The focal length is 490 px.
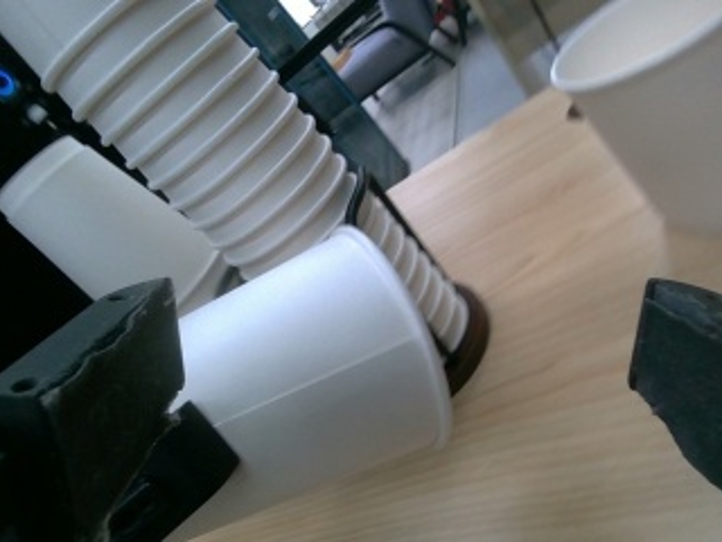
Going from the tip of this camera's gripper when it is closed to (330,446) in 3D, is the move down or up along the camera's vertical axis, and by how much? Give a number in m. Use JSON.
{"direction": "down", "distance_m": 0.047}

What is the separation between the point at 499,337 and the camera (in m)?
0.301

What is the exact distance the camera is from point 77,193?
0.275 m

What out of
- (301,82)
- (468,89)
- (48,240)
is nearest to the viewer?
(48,240)

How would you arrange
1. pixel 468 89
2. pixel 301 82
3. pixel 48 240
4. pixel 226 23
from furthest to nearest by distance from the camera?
pixel 468 89
pixel 301 82
pixel 48 240
pixel 226 23

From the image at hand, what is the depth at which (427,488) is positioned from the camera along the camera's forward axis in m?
0.260

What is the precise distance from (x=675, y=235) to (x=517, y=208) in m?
0.132

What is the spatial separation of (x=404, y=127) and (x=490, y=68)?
1.958ft

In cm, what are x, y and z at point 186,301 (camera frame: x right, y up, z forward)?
(-10.5, -1.8, 29.6)

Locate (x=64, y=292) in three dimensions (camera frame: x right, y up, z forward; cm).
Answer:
(-71.8, -5.2, 118.6)

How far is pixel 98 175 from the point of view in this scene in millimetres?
283

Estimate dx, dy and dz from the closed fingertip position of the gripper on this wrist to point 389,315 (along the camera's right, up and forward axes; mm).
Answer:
(-1, -7, 35)

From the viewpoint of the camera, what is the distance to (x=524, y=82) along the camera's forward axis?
158.2 centimetres

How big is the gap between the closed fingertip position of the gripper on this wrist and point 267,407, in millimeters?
59

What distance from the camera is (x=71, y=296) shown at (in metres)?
1.194

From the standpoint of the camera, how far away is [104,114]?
0.212 m

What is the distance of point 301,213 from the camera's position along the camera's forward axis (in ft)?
0.790

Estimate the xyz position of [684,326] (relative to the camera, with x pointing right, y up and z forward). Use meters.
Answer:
(0.048, -0.008, 0.072)

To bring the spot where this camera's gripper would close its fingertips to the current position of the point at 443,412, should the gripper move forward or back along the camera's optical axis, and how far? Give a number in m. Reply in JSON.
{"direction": "forward", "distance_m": 0.044}

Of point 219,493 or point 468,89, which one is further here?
point 468,89

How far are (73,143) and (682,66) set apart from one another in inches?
12.16

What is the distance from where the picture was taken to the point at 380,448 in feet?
0.517

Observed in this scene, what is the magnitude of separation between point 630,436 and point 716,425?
0.528 feet

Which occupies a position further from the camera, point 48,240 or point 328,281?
point 48,240

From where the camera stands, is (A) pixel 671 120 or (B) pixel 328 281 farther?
(A) pixel 671 120

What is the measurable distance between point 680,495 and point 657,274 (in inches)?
4.59

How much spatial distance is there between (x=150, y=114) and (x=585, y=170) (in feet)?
0.976
